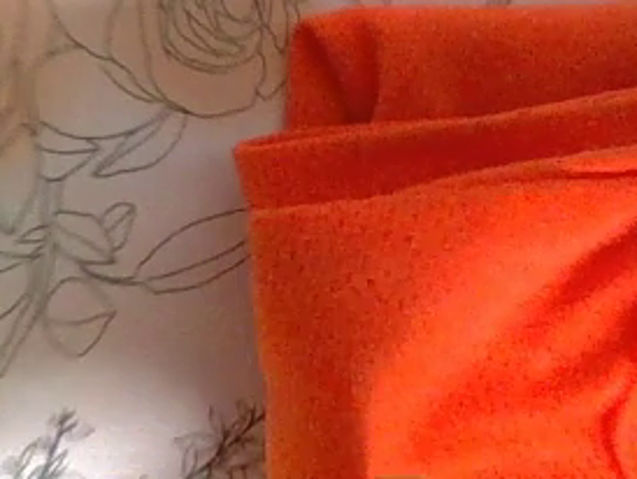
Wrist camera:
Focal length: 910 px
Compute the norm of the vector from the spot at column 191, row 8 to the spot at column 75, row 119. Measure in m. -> Roughly 0.021 m.
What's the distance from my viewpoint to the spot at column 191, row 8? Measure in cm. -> Roughly 11.3 cm.
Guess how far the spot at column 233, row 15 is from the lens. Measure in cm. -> Roughly 11.6 cm.
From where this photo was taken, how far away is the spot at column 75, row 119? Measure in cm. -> Roughly 10.7 cm.
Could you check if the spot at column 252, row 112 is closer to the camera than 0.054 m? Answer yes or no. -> No.
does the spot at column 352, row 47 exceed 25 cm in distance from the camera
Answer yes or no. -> No.
